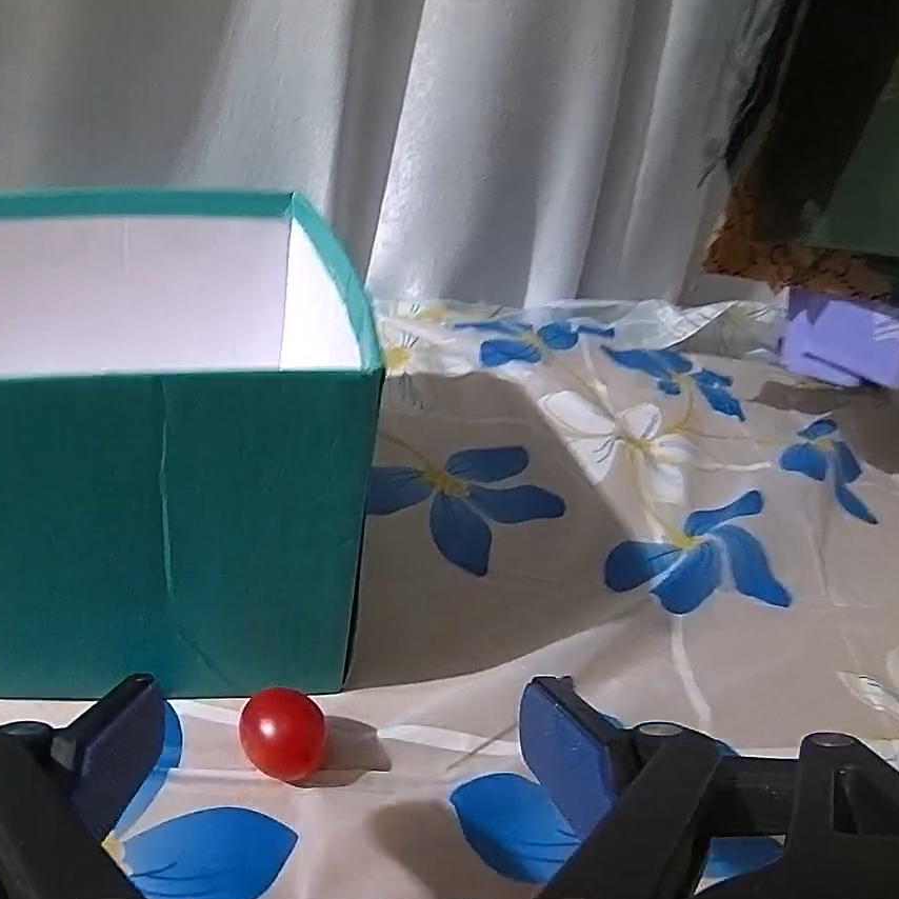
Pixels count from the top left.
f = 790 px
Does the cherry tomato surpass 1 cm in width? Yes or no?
yes
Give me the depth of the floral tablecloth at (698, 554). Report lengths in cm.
29.6 cm
